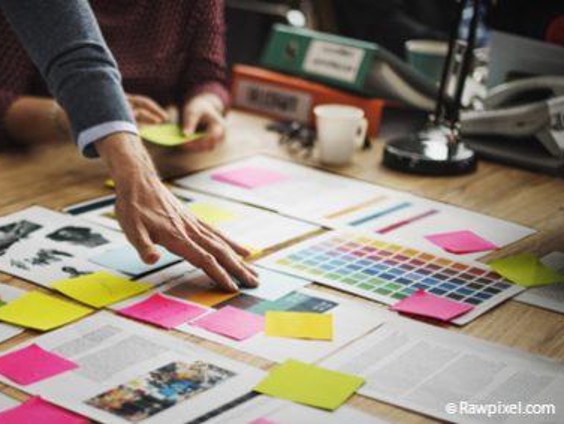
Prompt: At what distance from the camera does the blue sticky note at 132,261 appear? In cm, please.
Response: 160.6 centimetres

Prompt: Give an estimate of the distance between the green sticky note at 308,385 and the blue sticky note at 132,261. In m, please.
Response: 0.301 metres

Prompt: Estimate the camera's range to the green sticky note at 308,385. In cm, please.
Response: 136.0 centimetres

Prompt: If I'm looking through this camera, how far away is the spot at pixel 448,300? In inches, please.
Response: 60.0 inches

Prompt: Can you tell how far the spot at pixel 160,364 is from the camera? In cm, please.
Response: 138.8 centimetres

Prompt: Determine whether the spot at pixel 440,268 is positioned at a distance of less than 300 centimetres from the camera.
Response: yes

